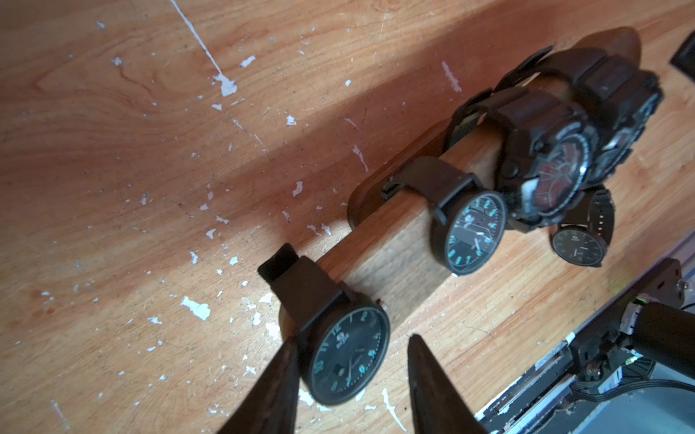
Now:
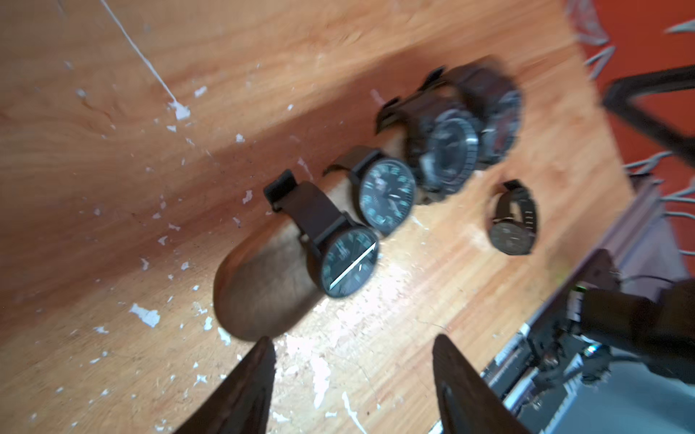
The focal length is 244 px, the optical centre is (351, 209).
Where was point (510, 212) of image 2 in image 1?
[586, 219]
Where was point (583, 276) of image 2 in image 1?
[645, 287]
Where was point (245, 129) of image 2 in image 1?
[296, 109]
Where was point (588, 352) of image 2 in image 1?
[628, 362]
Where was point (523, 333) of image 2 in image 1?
[568, 341]
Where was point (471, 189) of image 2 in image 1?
hidden
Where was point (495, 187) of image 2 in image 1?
hidden
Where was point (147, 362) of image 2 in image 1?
[200, 352]
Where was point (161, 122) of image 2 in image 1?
[206, 99]
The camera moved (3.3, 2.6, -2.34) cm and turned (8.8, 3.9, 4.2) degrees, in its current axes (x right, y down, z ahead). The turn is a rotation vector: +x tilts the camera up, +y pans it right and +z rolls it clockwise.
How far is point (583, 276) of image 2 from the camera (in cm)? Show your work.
In image 1: (645, 287)
Lens distortion: small
Without the rotation = (645, 287) rotated by (-8.8, -3.9, -4.2) degrees = (627, 301)
Shift in x = 627 - 583 = 44 px
Pixels from centre = 627 - 351 = 276 px
Depth = (focal length × move right - pixels from centre × move ahead) / shift = (244 × 3.3 - 276 × (-2.34)) / 44 = (805.2 - (-645.84)) / 44 = 1451.04 / 44 = 33.0 cm
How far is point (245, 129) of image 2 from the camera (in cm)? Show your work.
In image 1: (296, 109)
Lens distortion: small
Without the rotation = (296, 109) rotated by (-8.8, -3.9, -4.2) degrees = (276, 154)
Shift in x = 276 - 245 = 31 px
Pixels from centre = 276 - 351 = -75 px
Depth = (focal length × move right - pixels from centre × move ahead) / shift = (244 × 3.3 - (-75) × (-2.34)) / 31 = (805.2 - 175.5) / 31 = 629.7 / 31 = 20.3 cm
